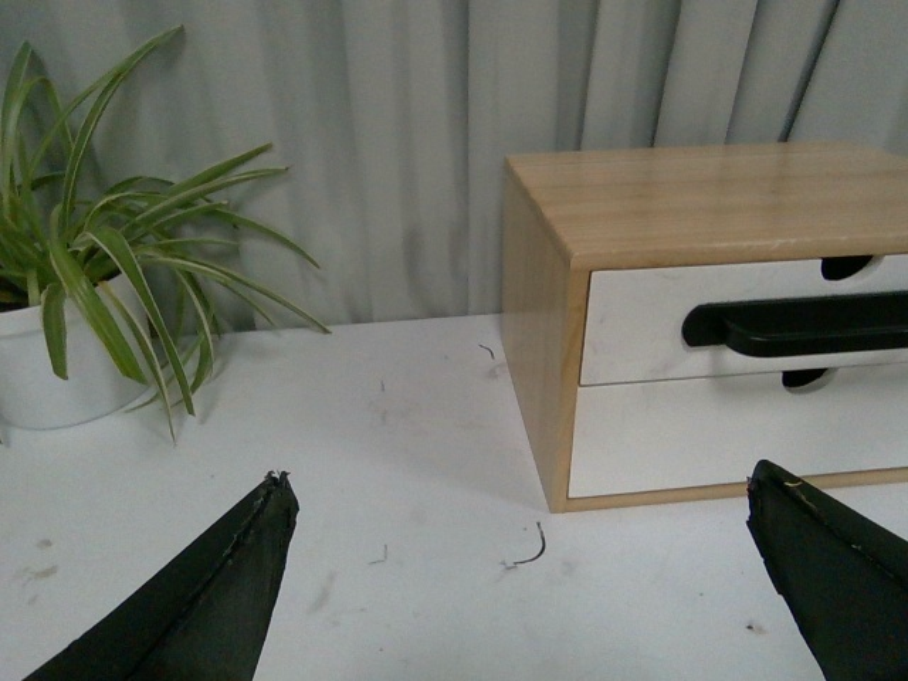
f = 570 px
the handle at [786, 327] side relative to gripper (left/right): Right
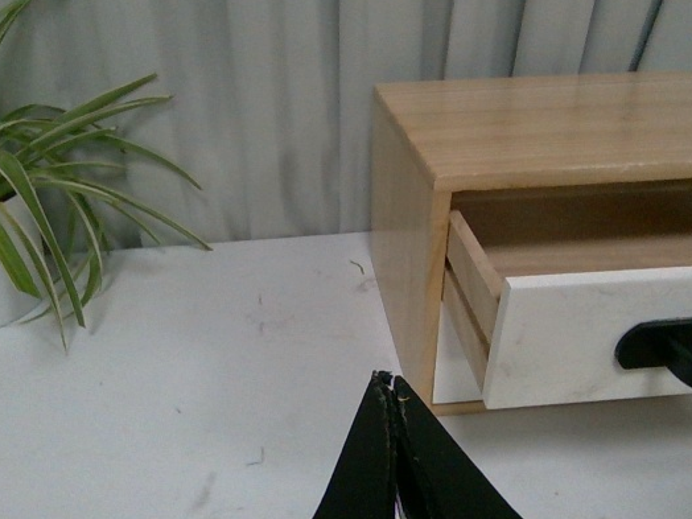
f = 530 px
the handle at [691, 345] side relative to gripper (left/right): Right
